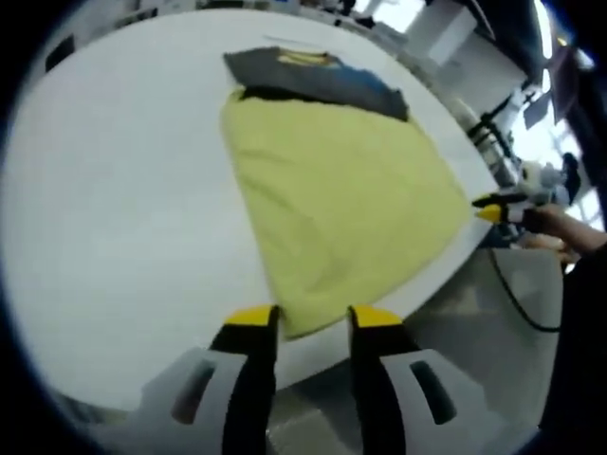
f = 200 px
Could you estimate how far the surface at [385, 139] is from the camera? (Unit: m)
Around 0.255 m

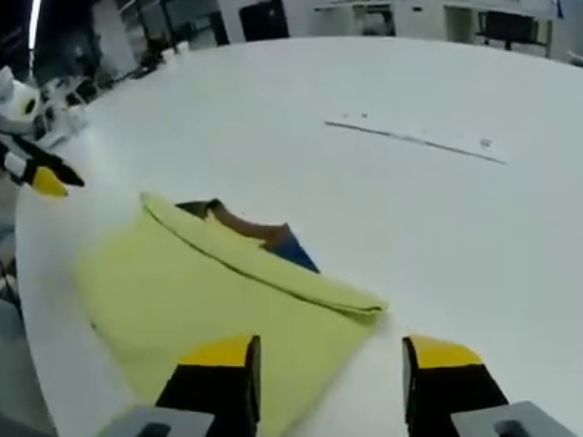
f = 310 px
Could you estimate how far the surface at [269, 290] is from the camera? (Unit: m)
Around 0.279 m

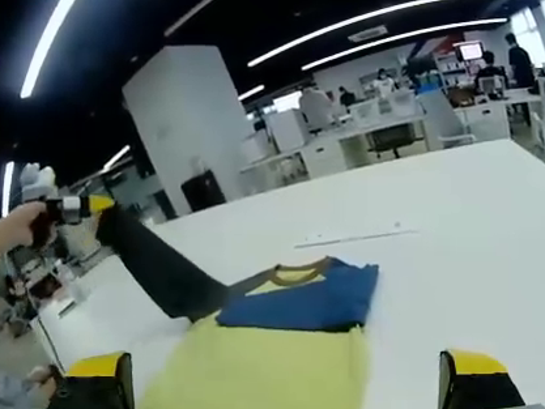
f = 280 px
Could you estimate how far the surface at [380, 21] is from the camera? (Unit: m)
Around 4.605 m

